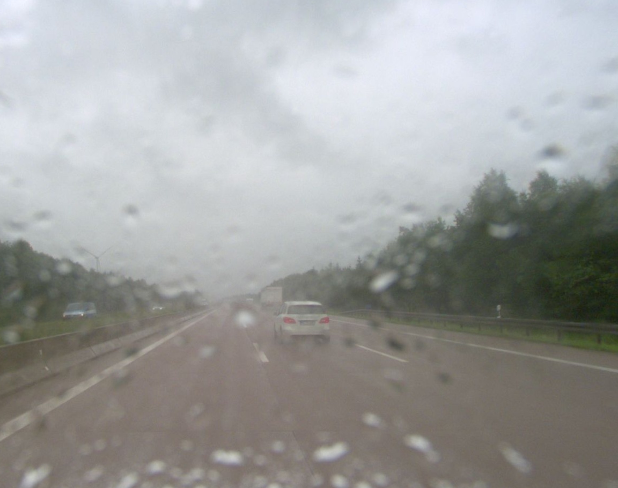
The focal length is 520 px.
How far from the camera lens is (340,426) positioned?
20.6ft

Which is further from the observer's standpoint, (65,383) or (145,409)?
(65,383)

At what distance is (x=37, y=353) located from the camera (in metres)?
9.38

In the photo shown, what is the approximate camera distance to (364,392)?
8.77 meters

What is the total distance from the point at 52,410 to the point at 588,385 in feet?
29.6

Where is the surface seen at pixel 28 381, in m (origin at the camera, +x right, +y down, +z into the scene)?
(-5.19, 2.47, 8.63)

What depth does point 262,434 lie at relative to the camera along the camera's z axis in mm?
5762

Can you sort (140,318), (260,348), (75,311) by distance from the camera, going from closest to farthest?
(260,348)
(140,318)
(75,311)

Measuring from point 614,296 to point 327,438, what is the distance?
40.0 m

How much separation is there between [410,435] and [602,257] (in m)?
41.2

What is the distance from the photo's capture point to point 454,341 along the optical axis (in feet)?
65.2

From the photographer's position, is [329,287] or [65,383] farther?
[329,287]

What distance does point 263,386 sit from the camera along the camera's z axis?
8792mm

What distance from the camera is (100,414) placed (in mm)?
6510

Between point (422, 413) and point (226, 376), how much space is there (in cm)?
439

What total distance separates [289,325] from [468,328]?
1268 centimetres

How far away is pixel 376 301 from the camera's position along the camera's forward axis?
49.5 m

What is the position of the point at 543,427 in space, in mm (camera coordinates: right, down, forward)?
(2718, 2205, 6649)

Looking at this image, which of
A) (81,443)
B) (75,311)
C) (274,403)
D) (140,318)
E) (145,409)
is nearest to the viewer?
(81,443)

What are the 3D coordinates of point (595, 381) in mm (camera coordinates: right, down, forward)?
(5061, 2530, 10376)

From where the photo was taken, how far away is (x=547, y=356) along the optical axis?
1481 cm

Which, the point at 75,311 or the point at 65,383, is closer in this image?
the point at 65,383

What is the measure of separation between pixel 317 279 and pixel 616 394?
9673 mm
